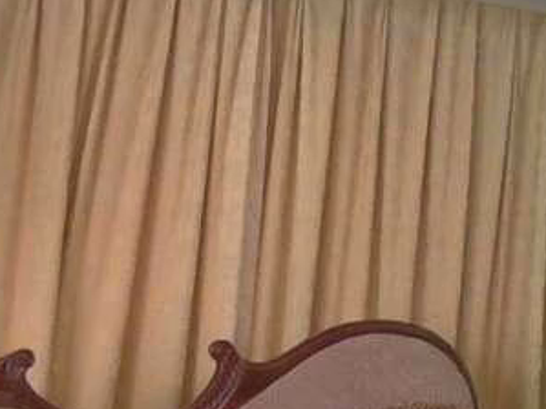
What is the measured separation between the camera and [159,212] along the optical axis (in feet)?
8.410

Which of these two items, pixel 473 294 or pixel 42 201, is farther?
pixel 473 294

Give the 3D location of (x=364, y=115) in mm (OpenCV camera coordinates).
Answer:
(333, -328, 2891)

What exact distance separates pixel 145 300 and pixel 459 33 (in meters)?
1.619

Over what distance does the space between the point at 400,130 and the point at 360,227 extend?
410 millimetres

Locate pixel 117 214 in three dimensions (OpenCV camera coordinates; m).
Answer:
(-0.549, 0.034, 2.516)

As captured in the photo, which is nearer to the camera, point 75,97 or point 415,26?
point 75,97

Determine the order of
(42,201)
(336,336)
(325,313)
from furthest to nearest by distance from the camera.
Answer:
1. (325,313)
2. (42,201)
3. (336,336)

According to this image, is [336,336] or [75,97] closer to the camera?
[336,336]

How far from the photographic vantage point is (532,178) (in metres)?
3.080

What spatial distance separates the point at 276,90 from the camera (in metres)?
2.791

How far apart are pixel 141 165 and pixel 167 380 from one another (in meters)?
0.770

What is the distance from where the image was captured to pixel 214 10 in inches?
107.03

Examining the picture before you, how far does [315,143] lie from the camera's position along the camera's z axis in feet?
9.153

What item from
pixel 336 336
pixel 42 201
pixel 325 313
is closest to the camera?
pixel 336 336

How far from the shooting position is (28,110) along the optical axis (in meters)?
2.460

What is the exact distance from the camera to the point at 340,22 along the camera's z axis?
2.897 meters

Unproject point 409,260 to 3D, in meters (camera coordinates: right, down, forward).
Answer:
(0.513, 0.220, 2.872)

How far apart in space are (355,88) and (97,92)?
98.3cm

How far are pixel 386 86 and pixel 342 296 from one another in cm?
82.5

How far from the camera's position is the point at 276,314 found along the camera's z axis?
2.673 metres

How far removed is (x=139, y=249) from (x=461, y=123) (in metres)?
1.358

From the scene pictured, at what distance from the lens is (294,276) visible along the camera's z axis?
2.703 metres
